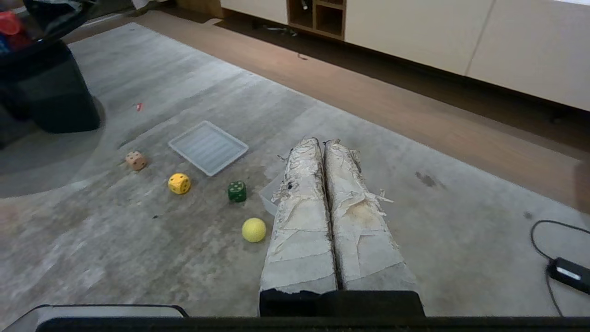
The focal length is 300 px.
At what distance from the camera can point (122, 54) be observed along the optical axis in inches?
68.14

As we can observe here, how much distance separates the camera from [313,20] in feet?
5.00

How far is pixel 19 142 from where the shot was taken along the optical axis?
1.19 meters

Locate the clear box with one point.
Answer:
(270,195)

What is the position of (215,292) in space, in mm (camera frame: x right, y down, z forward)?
(-202, 307, 732)

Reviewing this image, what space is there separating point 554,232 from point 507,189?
0.16 metres

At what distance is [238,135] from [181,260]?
52.2cm

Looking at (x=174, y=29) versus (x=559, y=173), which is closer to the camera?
(x=559, y=173)

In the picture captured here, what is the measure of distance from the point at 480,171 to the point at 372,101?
1.678ft

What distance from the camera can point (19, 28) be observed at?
33.28 inches

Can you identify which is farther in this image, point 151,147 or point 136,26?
point 136,26

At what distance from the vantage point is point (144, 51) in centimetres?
174.2

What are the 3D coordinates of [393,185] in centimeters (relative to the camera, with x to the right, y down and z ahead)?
(30.6, 5.7, 95.1)

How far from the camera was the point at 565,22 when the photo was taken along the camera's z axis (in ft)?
3.02

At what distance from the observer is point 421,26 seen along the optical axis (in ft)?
3.91

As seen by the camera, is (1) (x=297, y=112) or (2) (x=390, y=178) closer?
(2) (x=390, y=178)

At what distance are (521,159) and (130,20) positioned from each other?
2.45m

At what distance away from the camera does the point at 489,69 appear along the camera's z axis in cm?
112.8
